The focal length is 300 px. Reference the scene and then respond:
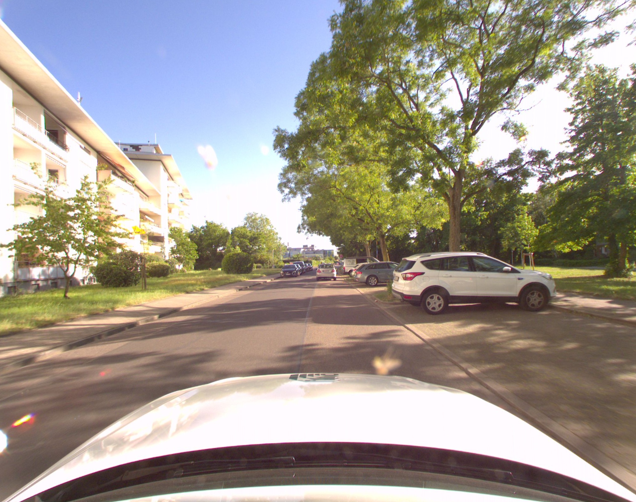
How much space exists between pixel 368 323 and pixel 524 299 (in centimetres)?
452

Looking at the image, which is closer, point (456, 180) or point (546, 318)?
point (546, 318)

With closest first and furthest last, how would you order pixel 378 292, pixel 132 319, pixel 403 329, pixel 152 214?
pixel 403 329, pixel 132 319, pixel 378 292, pixel 152 214

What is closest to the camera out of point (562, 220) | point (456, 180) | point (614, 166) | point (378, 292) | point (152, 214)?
point (456, 180)

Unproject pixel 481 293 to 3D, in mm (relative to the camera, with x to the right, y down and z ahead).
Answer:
(4470, 1152, 8412)

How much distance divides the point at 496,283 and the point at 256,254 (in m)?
70.5

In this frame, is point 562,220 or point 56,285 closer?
point 56,285

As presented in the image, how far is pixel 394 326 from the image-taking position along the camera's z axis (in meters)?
7.04

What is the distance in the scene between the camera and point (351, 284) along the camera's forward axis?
20.5m

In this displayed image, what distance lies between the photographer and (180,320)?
824cm

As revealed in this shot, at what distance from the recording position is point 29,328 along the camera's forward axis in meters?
7.01

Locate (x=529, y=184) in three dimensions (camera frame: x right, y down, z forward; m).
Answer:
(9.52, -2.97, 13.99)

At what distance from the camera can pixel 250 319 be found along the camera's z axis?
7.87 meters

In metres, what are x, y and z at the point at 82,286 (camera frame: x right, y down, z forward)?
(-15.55, 2.30, 19.37)

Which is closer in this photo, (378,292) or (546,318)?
(546,318)

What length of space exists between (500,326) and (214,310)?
8.00 meters

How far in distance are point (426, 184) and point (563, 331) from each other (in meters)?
6.74

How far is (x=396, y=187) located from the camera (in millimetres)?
11428

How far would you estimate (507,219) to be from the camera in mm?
54110

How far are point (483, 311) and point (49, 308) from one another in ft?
42.1

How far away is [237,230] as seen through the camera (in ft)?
241

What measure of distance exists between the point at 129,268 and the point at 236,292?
8600 millimetres

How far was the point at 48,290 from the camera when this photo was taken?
55.5ft
